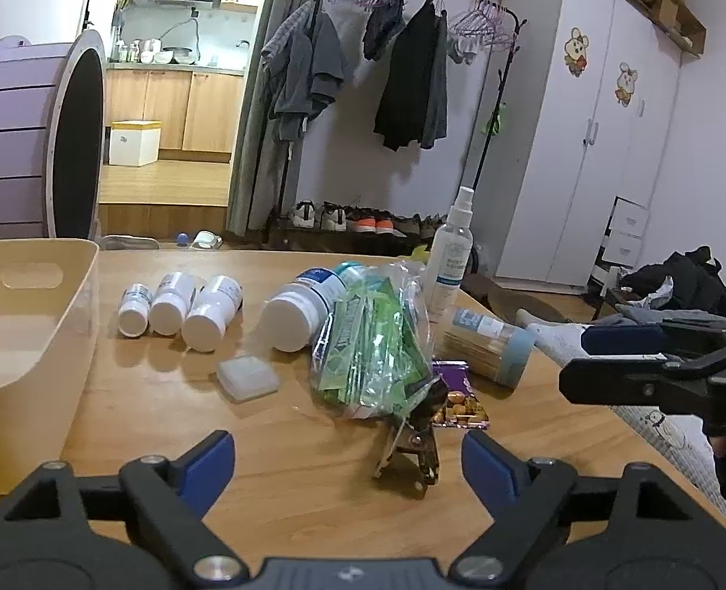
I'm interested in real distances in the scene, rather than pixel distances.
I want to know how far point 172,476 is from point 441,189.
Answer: 2.47 m.
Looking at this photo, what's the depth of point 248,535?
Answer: 0.18 m.
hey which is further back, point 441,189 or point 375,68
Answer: Point 441,189.
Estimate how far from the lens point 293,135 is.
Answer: 1.75 m.
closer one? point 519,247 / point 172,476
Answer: Point 172,476.
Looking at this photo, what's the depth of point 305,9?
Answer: 1.62 m.
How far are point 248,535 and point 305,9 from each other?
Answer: 1.97 m.
